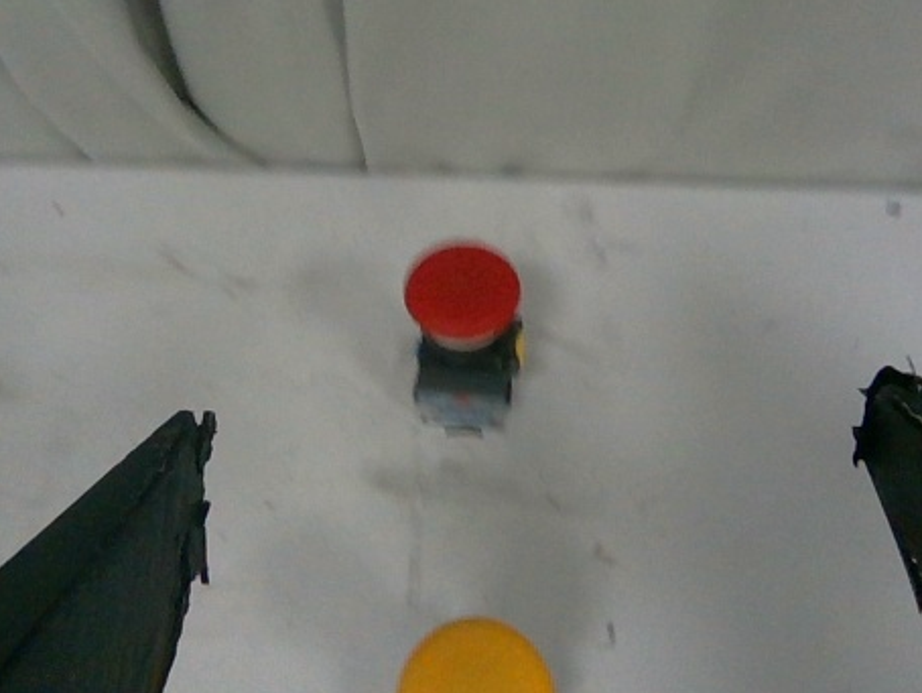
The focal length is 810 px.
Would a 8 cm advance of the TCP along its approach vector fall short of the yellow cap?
No.
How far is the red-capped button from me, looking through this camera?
26.5 cm.
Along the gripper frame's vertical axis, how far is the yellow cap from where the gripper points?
Down: 11.9 cm.
